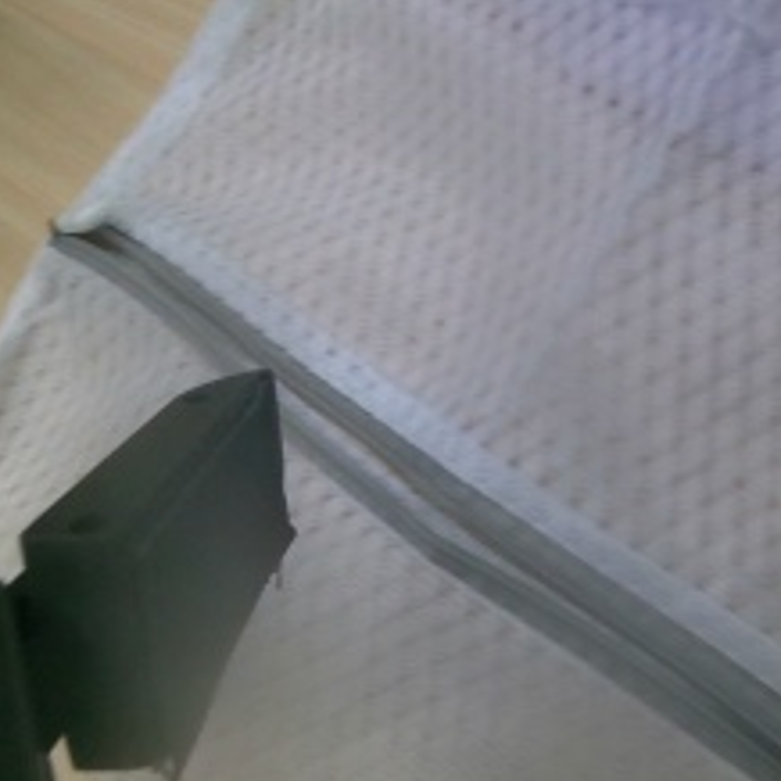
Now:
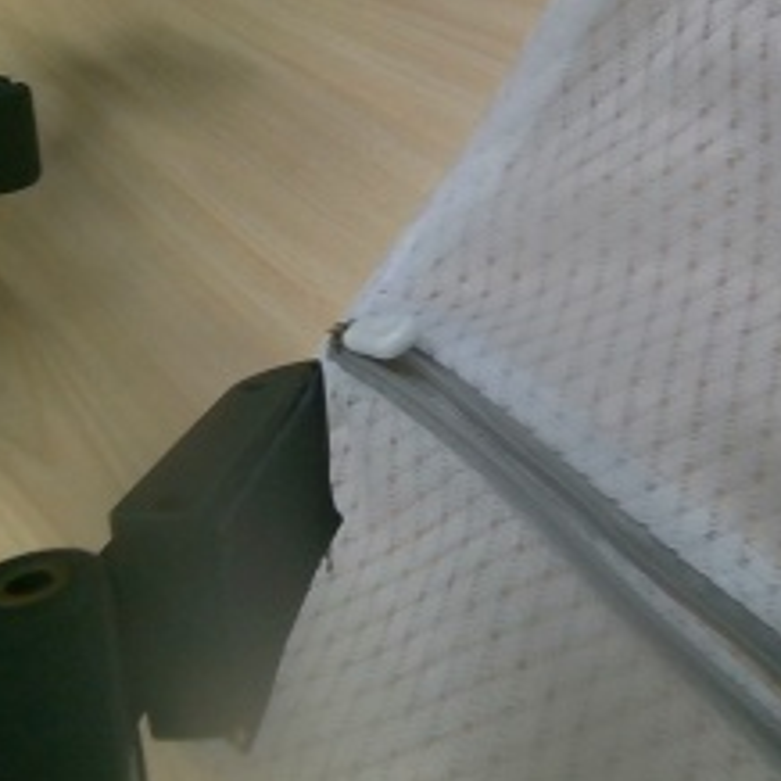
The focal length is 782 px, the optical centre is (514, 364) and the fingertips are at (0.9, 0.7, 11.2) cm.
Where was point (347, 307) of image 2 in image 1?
[69, 207]
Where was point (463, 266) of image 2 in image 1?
[167, 171]
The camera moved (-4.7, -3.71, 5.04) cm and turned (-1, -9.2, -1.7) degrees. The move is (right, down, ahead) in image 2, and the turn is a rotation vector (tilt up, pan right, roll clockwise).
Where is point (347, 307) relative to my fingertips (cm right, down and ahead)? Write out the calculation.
Match in image 1: (69, 207)
Lens distortion: small
Without the rotation = (69, 207) rotated by (1, 9.2, 1.7) degrees = (226, 194)
Parallax in x = 226 - 347 = -121 px
Pixels from centre = 226 - 514 = -288 px
Depth = (focal length * move right - pixels from centre * move ahead) / parallax = (782 * (-4.7) - (-288) * 5.04) / (-121) = (-3675.4 - (-1451.52)) / (-121) = -2223.88 / (-121) = 18.4 cm
Right of the camera = (x - centre x) * depth / focal length = (347 - 514) * 18.4 / 782 = -3.9 cm
Down from the camera = (y - centre y) * depth / focal length = (307 - 364) * 18.4 / 782 = -1.3 cm
Offset = (right, down, depth) - fingertips = (-3.9, -1.3, 18.4) - (0.9, 0.7, 11.2) = (-4.8, -2.0, 7.2) cm
Between the fingers? no
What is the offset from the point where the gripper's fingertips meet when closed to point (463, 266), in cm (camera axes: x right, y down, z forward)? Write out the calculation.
Match in image 1: (167, 171)
Lens distortion: small
Without the rotation = (167, 171) rotated by (1, 9.2, 1.7) degrees = (313, 159)
Parallax in x = 313 - 463 = -150 px
Pixels from centre = 313 - 514 = -201 px
Depth = (focal length * move right - pixels from centre * move ahead) / parallax = (782 * (-4.7) - (-201) * 5.04) / (-150) = (-3675.4 - (-1013.04)) / (-150) = -2662.36 / (-150) = 17.7 cm
Right of the camera = (x - centre x) * depth / focal length = (463 - 514) * 17.7 / 782 = -1.2 cm
Down from the camera = (y - centre y) * depth / focal length = (266 - 364) * 17.7 / 782 = -2.2 cm
Offset = (right, down, depth) - fingertips = (-1.2, -2.2, 17.7) - (0.9, 0.7, 11.2) = (-2.1, -2.9, 6.5) cm
Between the fingers? no
